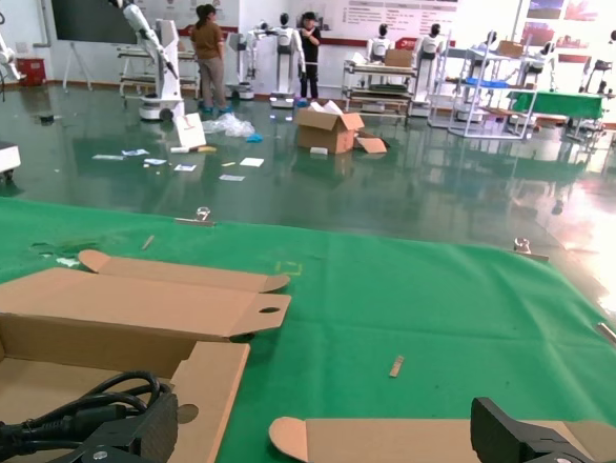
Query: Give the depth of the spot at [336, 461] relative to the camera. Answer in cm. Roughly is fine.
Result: roughly 34cm
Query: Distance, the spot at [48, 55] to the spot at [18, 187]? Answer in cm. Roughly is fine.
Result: roughly 402cm
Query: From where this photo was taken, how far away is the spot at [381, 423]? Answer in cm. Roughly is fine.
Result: roughly 38cm
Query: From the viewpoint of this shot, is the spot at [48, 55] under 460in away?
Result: yep
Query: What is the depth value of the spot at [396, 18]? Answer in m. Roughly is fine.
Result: roughly 5.31m
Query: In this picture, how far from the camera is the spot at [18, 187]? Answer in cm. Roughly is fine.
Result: roughly 266cm
